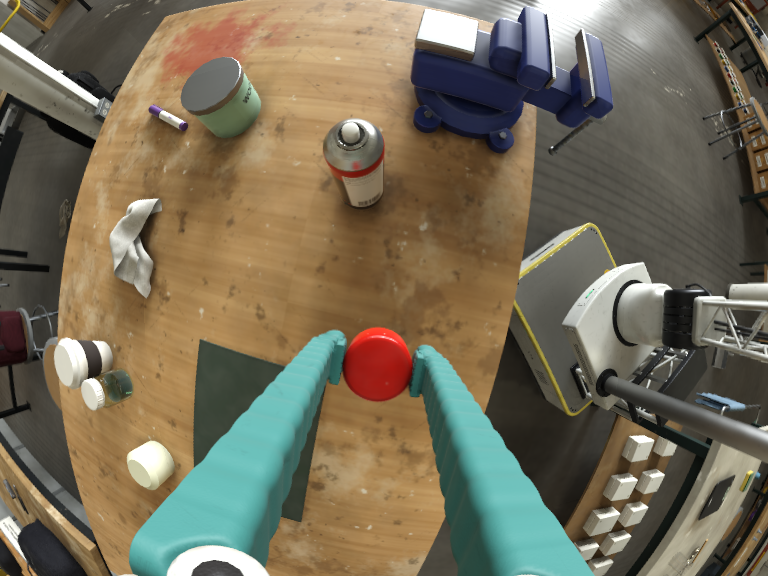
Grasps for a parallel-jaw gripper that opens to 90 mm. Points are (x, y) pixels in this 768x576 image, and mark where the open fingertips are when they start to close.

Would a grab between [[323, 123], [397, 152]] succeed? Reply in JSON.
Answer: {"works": true}

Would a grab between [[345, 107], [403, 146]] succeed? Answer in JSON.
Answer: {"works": false, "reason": "slips"}

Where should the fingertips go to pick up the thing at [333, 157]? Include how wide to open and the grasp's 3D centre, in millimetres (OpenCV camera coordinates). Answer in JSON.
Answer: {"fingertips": [[313, 156], [393, 140]], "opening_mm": 82, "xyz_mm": [-30, -141, 284]}

